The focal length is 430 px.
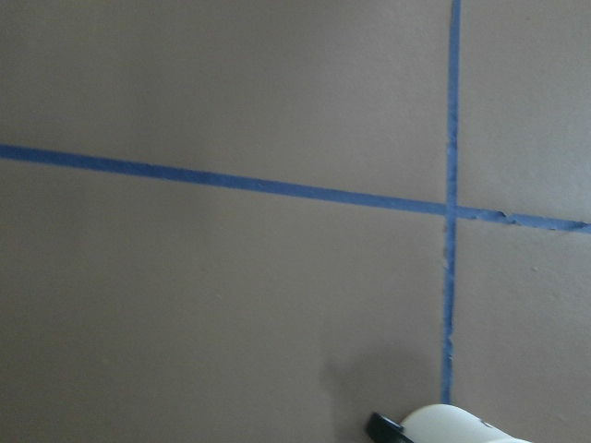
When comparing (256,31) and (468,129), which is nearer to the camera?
(256,31)

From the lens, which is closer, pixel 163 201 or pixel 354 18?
pixel 163 201

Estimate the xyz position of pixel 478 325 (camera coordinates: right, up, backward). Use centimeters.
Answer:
(15.4, -8.6, -36.0)

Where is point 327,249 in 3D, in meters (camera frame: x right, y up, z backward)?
(0.026, -0.021, -0.344)

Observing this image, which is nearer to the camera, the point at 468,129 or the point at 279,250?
the point at 279,250

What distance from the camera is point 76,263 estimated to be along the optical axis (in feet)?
1.018

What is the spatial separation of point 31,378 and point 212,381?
0.411 ft

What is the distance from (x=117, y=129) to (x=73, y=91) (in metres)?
0.042

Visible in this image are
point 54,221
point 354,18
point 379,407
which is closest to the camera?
point 54,221

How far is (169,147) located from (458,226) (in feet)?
0.806

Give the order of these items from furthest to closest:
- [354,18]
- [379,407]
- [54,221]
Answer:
[354,18]
[379,407]
[54,221]

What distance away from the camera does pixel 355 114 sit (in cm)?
35.7

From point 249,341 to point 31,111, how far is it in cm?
23.5

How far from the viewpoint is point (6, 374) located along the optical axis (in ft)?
0.973

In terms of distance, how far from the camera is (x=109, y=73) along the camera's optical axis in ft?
1.069

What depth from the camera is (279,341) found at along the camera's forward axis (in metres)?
0.331

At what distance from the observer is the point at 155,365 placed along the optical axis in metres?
0.314

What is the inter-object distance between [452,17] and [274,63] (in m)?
0.169

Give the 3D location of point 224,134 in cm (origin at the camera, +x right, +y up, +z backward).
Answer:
(-5.6, 7.0, -33.7)

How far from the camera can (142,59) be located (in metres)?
0.331

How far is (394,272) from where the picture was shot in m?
0.351

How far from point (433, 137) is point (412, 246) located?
0.096 metres

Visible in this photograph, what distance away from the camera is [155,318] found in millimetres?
317
